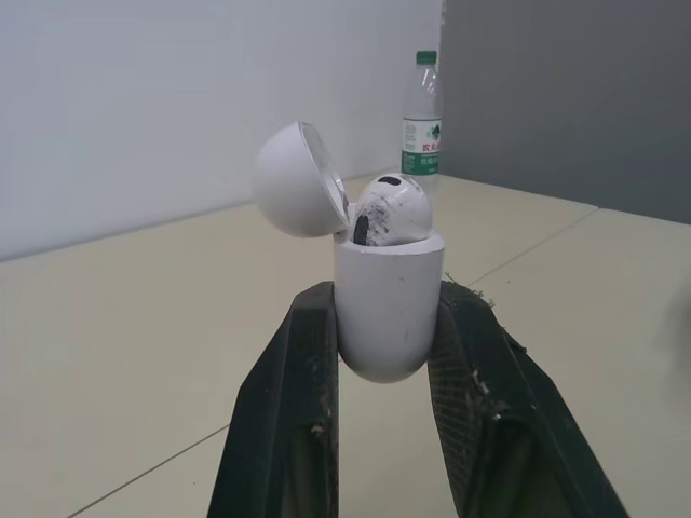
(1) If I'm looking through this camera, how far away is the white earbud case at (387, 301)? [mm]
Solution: 75
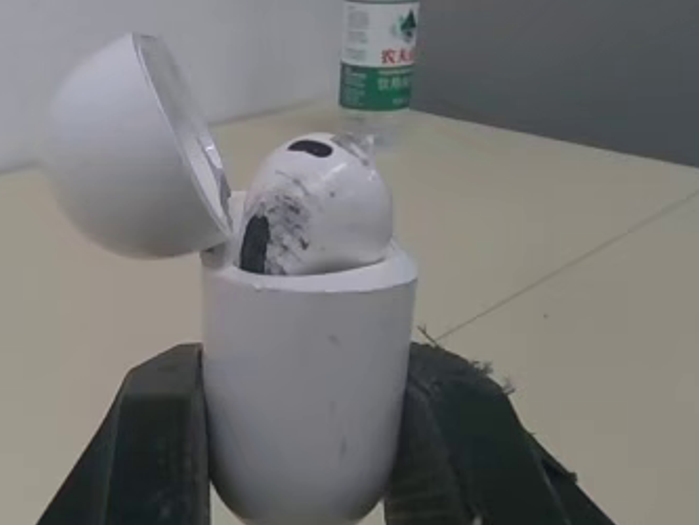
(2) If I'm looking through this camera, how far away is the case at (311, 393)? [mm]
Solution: 75
